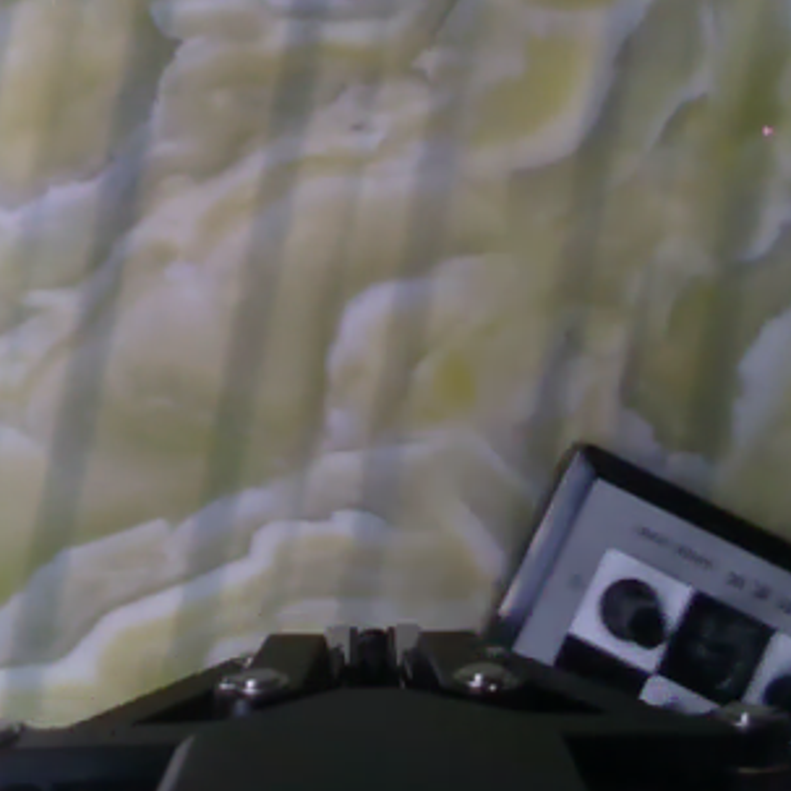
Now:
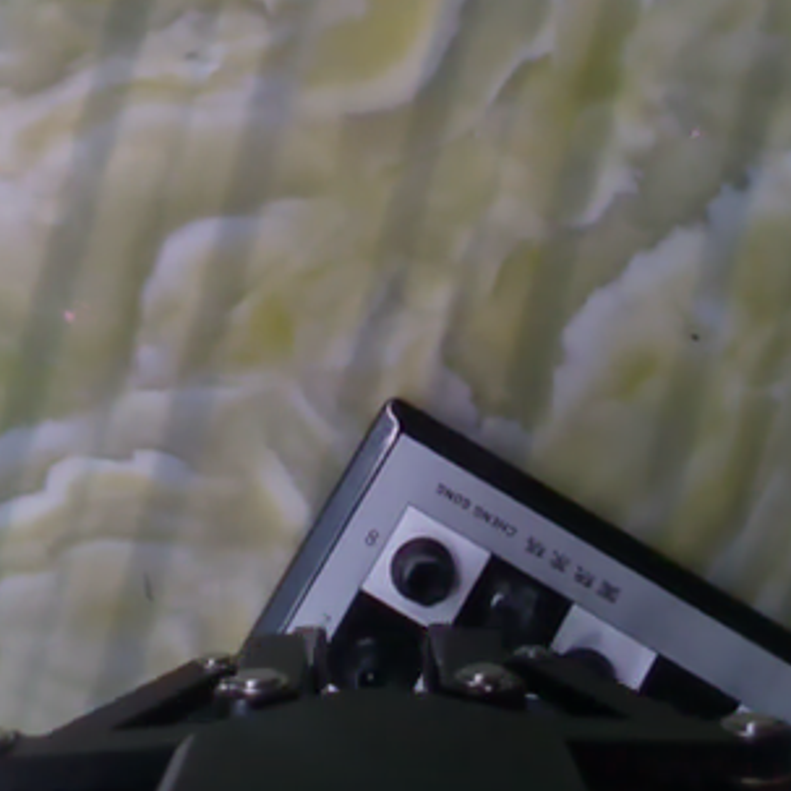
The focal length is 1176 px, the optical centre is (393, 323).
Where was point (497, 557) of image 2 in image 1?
[700, 592]
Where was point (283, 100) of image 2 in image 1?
[448, 162]
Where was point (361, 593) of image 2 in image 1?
[569, 637]
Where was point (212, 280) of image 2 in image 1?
[395, 342]
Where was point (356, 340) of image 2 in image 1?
[538, 389]
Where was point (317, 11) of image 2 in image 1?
[474, 72]
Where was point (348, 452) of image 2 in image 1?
[540, 498]
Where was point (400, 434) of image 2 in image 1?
[595, 478]
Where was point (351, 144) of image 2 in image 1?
[517, 199]
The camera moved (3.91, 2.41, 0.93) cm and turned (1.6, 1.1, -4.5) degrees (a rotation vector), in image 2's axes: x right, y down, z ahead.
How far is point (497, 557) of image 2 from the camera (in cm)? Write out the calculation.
Same point in image 1: (700, 592)
Lens distortion: small
With the camera's turn undone = (700, 592) rotated by (-1.6, -1.1, 4.5) degrees = (655, 648)
Shift in x = 655 - 497 = 158 px
Pixels from centre = 655 - 393 = 262 px
Depth = (focal length * move right - pixels from centre * move ahead) / shift = (1176 * 3.91 - 262 * 0.93) / 158 = (4598.16 - 243.66) / 158 = 4354.5 / 158 = 27.6 cm
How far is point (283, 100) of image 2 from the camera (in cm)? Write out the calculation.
Same point in image 1: (448, 162)
Lens distortion: small
With the camera's turn undone = (448, 162) rotated by (-1.6, -1.1, 4.5) degrees = (436, 199)
Shift in x = 436 - 283 = 153 px
Pixels from centre = 436 - 393 = 43 px
Depth = (focal length * move right - pixels from centre * move ahead) / shift = (1176 * 3.91 - 43 * 0.93) / 153 = (4598.16 - 39.99) / 153 = 4558.17 / 153 = 29.8 cm
